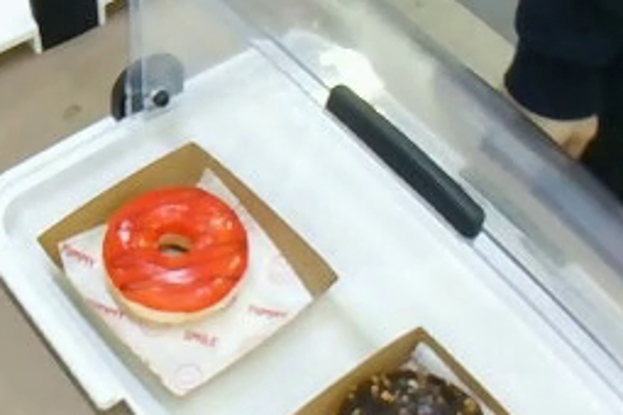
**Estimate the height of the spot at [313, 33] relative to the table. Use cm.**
18.6

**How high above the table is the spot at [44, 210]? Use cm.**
2.0

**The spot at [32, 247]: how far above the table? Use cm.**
2.3

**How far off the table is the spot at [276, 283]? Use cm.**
2.5

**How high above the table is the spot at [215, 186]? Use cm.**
2.4

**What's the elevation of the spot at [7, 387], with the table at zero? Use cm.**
0.0

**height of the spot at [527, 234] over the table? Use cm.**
19.5

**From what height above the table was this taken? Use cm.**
48.7

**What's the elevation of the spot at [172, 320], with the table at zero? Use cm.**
2.7

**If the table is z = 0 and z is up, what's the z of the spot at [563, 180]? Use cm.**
19.0

